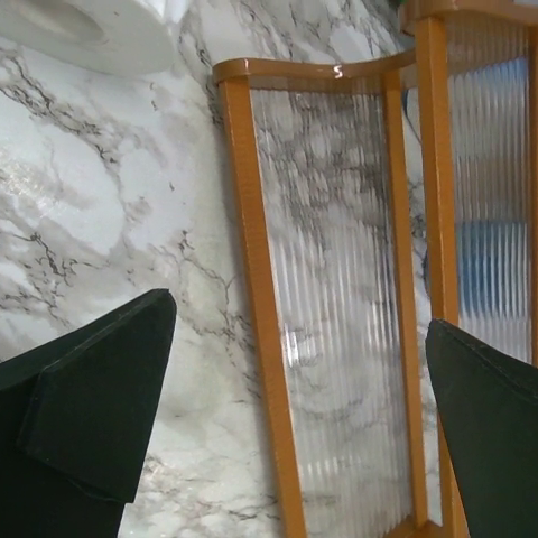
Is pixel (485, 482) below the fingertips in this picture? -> yes
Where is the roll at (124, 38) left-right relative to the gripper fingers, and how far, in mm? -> left 88 mm
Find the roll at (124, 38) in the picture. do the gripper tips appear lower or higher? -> lower
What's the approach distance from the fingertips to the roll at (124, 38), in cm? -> 15.0 cm
